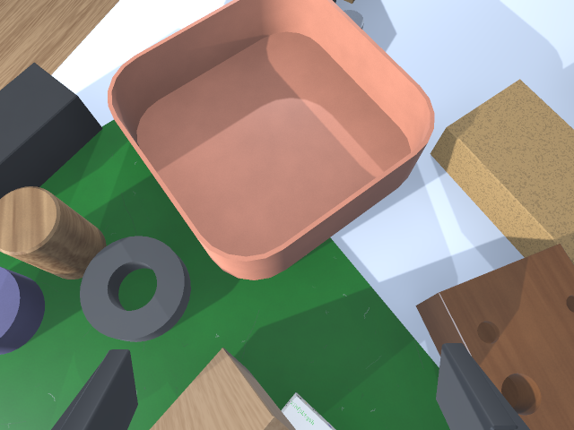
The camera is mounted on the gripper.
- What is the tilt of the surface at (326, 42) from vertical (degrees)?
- 0 degrees
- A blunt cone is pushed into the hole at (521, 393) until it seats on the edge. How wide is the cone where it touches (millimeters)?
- 20 mm
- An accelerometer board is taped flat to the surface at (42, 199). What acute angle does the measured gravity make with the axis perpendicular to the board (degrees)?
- 0 degrees
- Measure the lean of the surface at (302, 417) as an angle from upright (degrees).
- 90 degrees
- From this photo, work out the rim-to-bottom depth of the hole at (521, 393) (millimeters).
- 25 mm
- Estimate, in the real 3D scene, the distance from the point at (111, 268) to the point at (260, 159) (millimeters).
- 129 mm
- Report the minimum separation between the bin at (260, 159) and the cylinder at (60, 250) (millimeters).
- 53 mm
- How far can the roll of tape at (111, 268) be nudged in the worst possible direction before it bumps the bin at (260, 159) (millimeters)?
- 17 mm
